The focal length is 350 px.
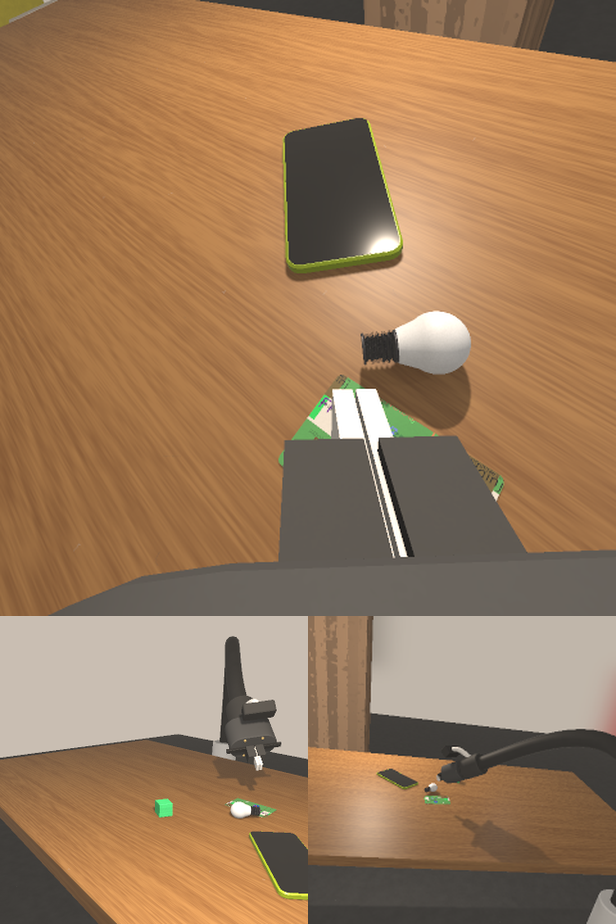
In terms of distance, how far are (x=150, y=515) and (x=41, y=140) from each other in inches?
17.21

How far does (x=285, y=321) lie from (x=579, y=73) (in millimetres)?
325

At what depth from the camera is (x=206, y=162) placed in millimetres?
317

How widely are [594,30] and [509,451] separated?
2860mm

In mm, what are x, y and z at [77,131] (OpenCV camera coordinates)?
(-261, -199, 396)

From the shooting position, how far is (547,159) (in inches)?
9.62

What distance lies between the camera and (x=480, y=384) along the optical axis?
0.561ft

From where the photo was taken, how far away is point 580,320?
179 mm

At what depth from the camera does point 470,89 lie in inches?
12.07

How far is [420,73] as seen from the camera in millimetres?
335

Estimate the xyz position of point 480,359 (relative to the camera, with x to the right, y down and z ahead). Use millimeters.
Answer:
(88, 27, 177)

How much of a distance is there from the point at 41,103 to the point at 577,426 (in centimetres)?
64.4

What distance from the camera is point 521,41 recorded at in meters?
1.140

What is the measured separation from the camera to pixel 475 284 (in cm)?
20.1

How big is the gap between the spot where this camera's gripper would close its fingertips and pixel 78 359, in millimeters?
204

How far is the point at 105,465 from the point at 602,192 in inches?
13.11

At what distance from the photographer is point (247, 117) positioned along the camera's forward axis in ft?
1.140

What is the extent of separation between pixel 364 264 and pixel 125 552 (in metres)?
0.193

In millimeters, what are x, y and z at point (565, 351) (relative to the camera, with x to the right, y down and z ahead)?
(127, 22, 172)
